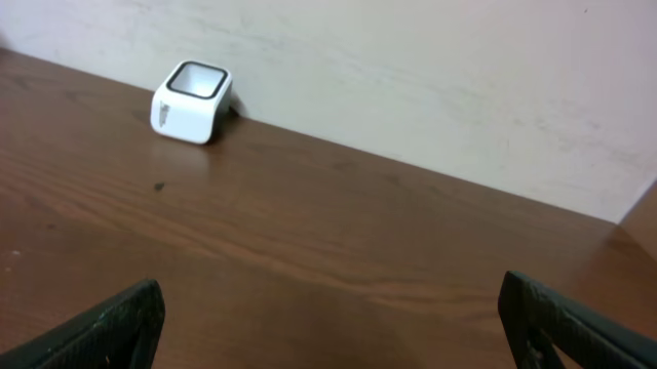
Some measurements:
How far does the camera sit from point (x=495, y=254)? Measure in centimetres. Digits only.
44.2
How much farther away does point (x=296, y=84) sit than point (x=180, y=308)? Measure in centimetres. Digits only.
31.9
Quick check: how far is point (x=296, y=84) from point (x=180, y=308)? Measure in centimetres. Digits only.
42.3
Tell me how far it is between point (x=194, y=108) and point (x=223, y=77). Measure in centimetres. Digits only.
8.3
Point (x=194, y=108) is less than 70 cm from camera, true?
yep
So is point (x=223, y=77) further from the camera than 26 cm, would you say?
yep
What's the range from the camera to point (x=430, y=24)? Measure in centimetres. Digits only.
51.9
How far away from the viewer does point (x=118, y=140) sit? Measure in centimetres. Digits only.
44.2
